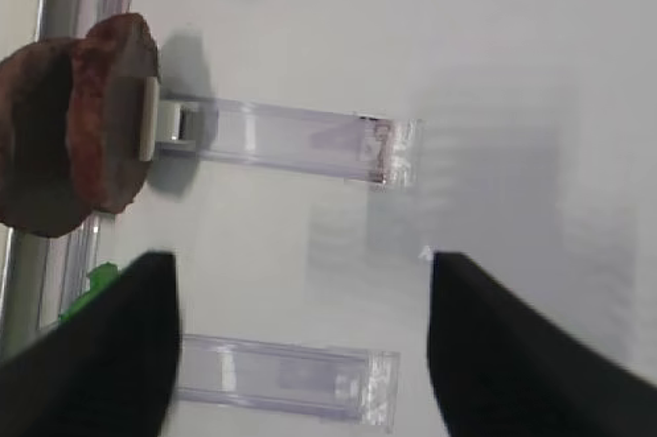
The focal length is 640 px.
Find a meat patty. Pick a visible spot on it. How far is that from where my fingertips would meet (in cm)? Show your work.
Where the fingertips would meet: pixel (302, 293), depth ≈ 12.2 cm
Meat patty: pixel (20, 181), depth ≈ 26.8 cm
Ahead = object depth - fingertip depth = 26.8 - 12.2 = 14.6 cm
Right of the fingertips ≈ -11.7 cm
Down from the fingertips ≈ -1.7 cm
Total distance = √(ahead² + right² + down²) = √(14.6² + (-11.7)² + (-1.7)²) = 18.8 cm
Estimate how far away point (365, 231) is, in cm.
34.2
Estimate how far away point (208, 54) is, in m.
0.35
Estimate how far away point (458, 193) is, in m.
0.34
